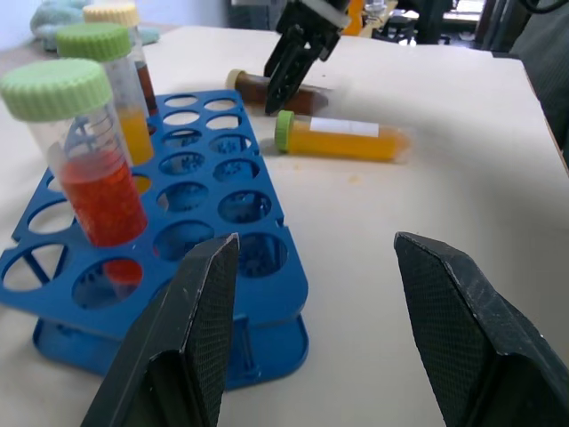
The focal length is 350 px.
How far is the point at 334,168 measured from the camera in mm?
286

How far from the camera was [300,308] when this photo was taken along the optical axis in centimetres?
13.3

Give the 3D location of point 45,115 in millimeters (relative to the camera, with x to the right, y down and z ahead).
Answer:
(-81, -35, 118)

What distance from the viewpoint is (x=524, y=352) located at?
57mm

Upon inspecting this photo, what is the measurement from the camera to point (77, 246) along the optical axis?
0.525ft

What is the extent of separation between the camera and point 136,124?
204 millimetres

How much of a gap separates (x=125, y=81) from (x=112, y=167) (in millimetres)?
70

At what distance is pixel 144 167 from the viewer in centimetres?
21.2

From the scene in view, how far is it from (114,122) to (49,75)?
0.027 m

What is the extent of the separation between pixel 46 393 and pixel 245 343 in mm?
92

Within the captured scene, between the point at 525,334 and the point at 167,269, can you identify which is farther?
the point at 167,269

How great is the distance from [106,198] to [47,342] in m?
0.082

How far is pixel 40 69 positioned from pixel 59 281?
8.3 cm

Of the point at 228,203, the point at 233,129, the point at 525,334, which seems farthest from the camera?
the point at 233,129

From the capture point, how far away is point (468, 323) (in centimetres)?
6.4

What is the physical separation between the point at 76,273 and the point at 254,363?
3.42 inches

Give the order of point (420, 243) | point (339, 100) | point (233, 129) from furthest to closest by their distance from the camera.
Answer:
point (339, 100)
point (233, 129)
point (420, 243)

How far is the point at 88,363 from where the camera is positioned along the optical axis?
0.158m

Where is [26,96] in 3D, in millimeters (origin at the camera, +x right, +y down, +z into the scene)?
(-85, -40, 113)

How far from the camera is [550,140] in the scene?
1.056 ft

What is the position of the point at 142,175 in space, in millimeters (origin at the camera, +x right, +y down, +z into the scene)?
(-84, -24, 208)

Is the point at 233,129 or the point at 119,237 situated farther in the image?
the point at 233,129

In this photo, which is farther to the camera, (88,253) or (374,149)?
(374,149)
